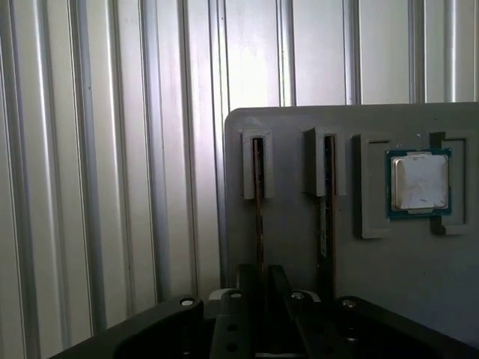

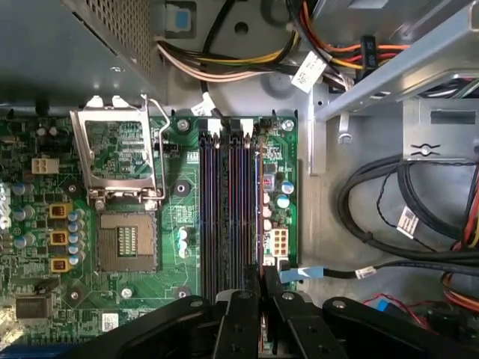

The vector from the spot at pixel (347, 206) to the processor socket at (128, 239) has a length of 6 inches.
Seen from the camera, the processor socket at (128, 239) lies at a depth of 8 inches.
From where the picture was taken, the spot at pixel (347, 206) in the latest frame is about 9 inches away.
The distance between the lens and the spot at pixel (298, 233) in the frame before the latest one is 7 inches.
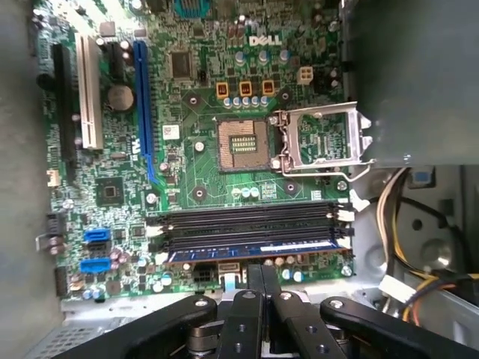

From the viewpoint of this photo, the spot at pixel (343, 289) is 10 inches away.
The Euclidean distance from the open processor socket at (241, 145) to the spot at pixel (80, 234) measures 6 inches.
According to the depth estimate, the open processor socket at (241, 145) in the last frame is 10 inches from the camera.
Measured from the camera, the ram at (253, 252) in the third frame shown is 9 inches away.
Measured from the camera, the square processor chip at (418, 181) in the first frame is 6 inches away.
